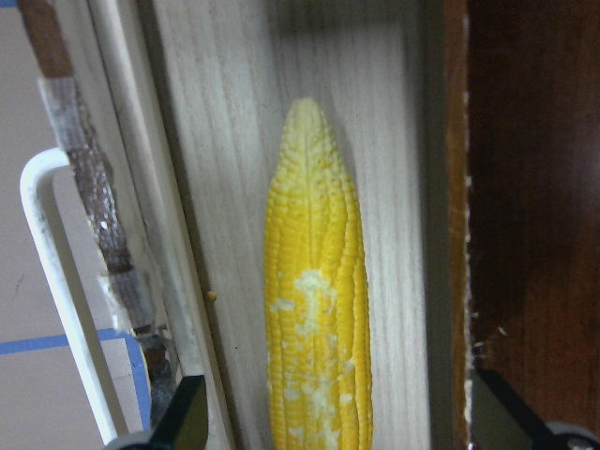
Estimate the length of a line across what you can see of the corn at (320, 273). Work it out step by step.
True size ≈ 4.3 cm
Edge pixels: (265, 275), (364, 272)
Apparent size = sqrt((364 - 265)^2 + (275 - 272)^2) = 99 px
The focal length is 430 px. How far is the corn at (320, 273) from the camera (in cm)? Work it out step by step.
Distance from the camera = focal length * true size / apparent size = 430 * 4.3 / 99 = 18.7 cm
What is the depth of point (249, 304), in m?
0.23
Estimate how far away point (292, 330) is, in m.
0.18
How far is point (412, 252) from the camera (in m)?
0.23
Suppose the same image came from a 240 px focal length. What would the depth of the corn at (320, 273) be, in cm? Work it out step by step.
Distance from the camera = focal length * true size / apparent size = 240 * 4.3 / 99 = 10.4 cm
